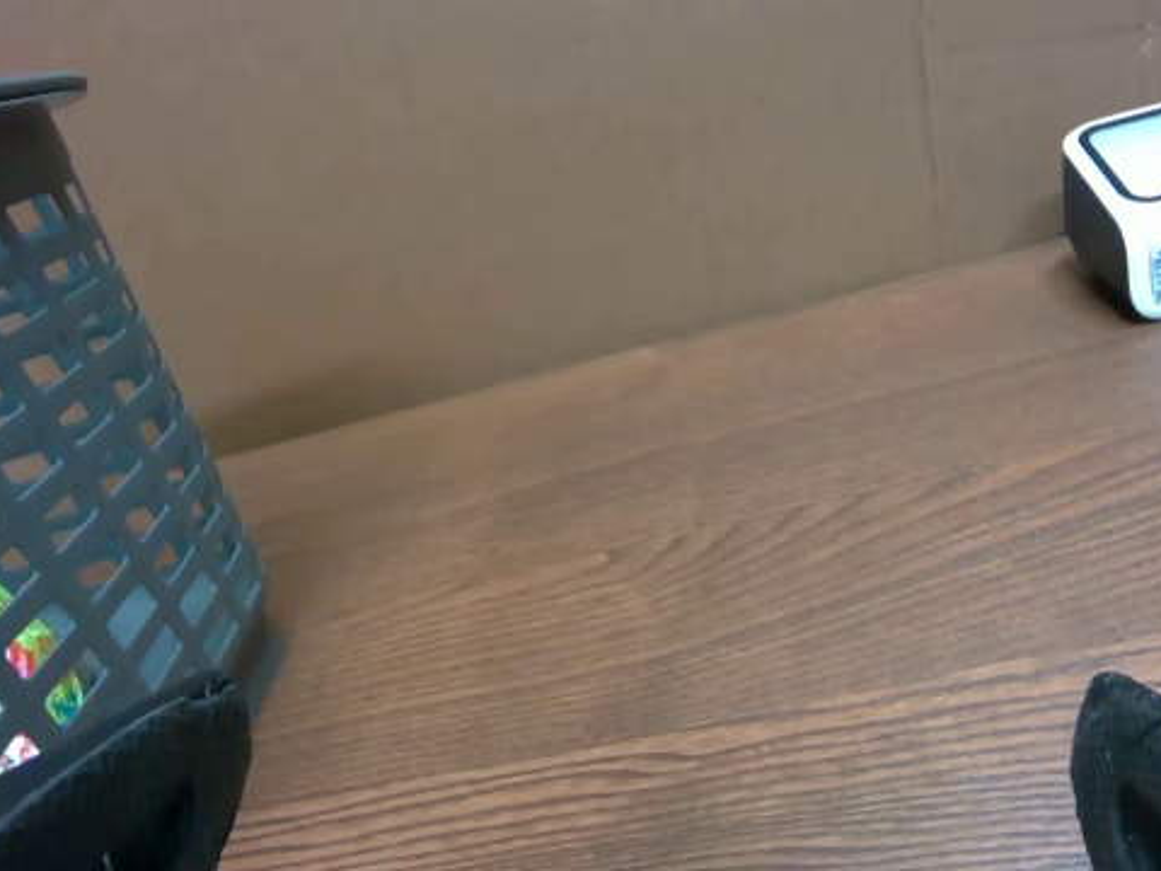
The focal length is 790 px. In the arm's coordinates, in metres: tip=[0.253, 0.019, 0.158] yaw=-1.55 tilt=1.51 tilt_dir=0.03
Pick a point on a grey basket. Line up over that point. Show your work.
Grey basket: at (42, 460)
Spot straight below the gripper: below the image
Gap right in the image ~ -0.236 m
Gap up in the image ~ 0.180 m
Image right, in the arm's axes = (cos(yaw), sin(yaw)) = (cos(-1.55), sin(-1.55)) = (0.021, -1.000)
Image up, in the arm's axes = (-sin(yaw), cos(yaw)) = (1.000, 0.021)
Move = gap right * image right + gap up * image up = -0.236 * (0.021, -1.000) + 0.180 * (1.000, 0.021) = (0.175, 0.240) m
New position = tip + move = (0.253, 0.019) + (0.175, 0.240) = (0.428, 0.259) m
Length of the move = sqrt(0.175**2 + 0.240**2) = 0.297 m
Lined up before moving (within 0.02 m)? 0.297 >= 0.02, so no
